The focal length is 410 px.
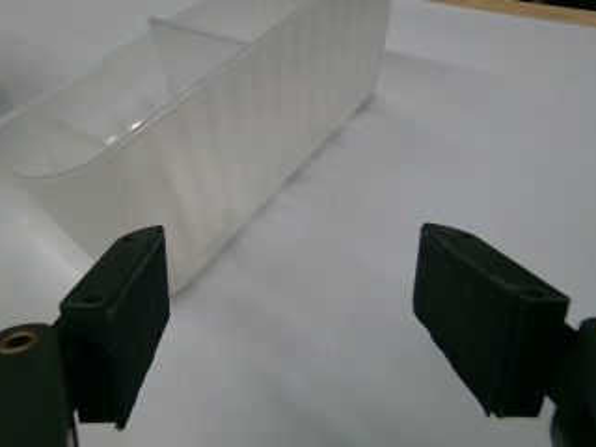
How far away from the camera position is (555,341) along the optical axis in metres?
0.072

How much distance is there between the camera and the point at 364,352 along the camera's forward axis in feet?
0.558

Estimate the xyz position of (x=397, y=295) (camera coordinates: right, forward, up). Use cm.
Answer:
(4.4, 18.7, -3.2)

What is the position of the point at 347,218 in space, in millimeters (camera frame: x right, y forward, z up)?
(25, 216, 2)

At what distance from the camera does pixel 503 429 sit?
0.152 m

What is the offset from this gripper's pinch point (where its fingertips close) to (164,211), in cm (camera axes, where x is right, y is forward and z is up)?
(-4.8, 3.7, 1.1)

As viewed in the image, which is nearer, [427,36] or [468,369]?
[468,369]

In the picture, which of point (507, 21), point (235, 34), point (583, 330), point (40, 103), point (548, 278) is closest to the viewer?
point (583, 330)

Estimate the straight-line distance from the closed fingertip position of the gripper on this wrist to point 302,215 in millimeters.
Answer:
107

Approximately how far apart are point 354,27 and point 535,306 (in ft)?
0.596

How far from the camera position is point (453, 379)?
0.163m

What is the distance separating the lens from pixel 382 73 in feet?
0.999

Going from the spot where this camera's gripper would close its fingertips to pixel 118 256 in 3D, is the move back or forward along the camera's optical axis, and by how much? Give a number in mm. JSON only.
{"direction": "back", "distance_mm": 34}

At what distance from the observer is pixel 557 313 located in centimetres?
7.0

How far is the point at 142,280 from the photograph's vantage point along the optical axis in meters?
0.077

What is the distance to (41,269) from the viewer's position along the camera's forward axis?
0.670 feet

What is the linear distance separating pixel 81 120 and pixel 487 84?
0.884 feet

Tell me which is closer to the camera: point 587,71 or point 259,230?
point 259,230

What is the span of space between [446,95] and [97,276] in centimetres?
26.9

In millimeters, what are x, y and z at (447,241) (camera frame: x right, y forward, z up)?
(33, 92, -4)

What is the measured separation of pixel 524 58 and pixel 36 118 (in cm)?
32.4

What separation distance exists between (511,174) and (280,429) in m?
0.181

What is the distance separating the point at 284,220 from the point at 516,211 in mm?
118

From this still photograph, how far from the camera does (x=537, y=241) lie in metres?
0.204

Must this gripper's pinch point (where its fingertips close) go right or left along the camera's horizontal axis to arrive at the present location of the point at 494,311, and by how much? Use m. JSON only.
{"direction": "right", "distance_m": 0.037}

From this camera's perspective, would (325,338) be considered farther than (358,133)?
No

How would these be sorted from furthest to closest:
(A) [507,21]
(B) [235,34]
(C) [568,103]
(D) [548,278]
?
1. (A) [507,21]
2. (B) [235,34]
3. (C) [568,103]
4. (D) [548,278]
